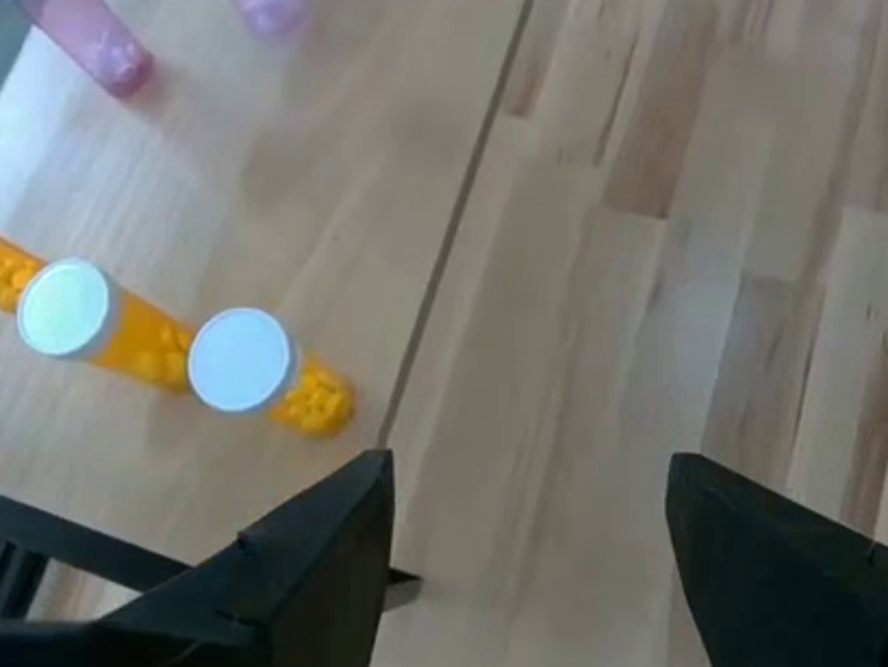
If depth keying removed only the more distant of the white cap located at (x=242, y=366) and the pink white-capped bottle located at (x=87, y=33), would the pink white-capped bottle located at (x=87, y=33) stay in the picture?
no
With image x growing to the right, if the target is the pink white-capped bottle located at (x=87, y=33) and the gripper is at the white cap located at (x=242, y=366), is the error (target x minus gripper x) negative or positive?
negative
Hit the white cap located at (x=242, y=366) from its left side, as seen in the image: would it move toward the picture's middle?
yes
A laser rangefinder at the camera fires one pulse that strikes both the pink white-capped bottle located at (x=87, y=33) and the white cap located at (x=242, y=366). Does the reflection off the pink white-capped bottle located at (x=87, y=33) come back later?
yes
If the goal is to get the pink white-capped bottle located at (x=87, y=33) nearer the photo's vertical midline, should I tap its right or left side?
left
